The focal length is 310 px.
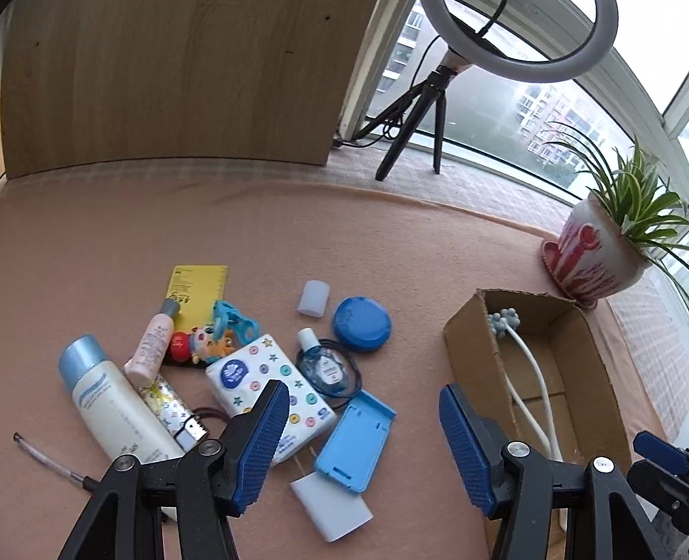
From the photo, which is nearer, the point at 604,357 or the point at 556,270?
the point at 604,357

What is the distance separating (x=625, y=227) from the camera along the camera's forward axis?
286mm

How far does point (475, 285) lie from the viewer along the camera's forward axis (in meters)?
0.335

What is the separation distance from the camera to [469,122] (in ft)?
1.761

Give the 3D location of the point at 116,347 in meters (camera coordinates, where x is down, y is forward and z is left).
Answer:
(0.046, 0.186, 0.173)

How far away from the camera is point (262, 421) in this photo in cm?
8.8

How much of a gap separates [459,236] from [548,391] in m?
0.221

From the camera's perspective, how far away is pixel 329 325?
251mm

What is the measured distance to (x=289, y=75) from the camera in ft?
1.014

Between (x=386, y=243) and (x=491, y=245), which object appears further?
(x=491, y=245)

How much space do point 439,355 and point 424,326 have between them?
0.031 m

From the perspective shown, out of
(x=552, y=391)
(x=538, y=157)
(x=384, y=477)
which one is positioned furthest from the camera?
(x=538, y=157)

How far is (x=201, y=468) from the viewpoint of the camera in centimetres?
6.3

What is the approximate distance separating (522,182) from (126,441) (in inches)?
31.58

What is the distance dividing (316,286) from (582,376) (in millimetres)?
300

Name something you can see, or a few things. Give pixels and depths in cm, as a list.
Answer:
- clutter (253, 376): 17.9 cm

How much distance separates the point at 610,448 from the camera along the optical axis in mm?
198

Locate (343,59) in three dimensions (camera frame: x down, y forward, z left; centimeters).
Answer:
(-26.6, 30.8, 0.6)
